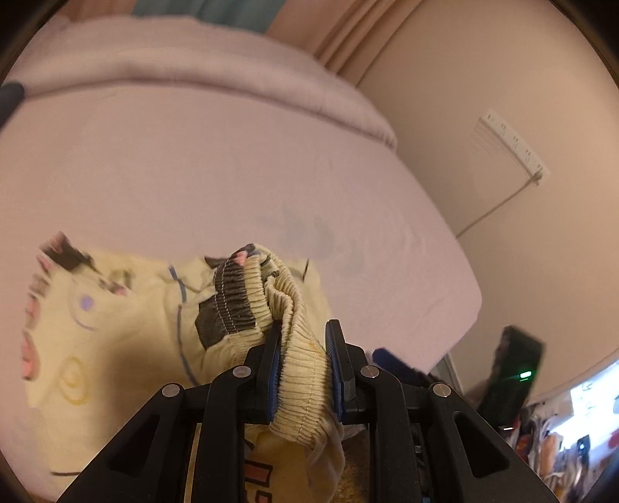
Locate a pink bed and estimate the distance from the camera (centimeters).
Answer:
[194,174], 25.8 centimeters

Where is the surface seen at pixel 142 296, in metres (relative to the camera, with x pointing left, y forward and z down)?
(0.108, 0.129, 0.020)

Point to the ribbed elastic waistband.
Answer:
(302, 372)

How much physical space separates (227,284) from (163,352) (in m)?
0.065

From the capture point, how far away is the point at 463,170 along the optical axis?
2.996 ft

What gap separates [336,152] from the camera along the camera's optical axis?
499 millimetres

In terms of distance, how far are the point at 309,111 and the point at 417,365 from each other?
63.4cm

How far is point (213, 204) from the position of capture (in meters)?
0.249

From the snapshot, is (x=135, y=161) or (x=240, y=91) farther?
(x=240, y=91)

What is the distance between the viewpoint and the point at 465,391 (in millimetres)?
987

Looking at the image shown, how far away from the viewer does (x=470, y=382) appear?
0.971m

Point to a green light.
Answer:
[526, 375]

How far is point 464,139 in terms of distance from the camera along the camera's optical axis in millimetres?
870

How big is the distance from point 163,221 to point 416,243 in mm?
431

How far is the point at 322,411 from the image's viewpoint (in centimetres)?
7.5

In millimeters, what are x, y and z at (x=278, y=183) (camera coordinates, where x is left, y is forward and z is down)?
(41, 326, -116)

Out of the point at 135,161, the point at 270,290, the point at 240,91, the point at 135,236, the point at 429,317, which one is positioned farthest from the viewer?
the point at 240,91

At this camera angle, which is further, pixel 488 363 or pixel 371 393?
pixel 488 363

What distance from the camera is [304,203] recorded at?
0.328 meters

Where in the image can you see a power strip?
(511, 147)
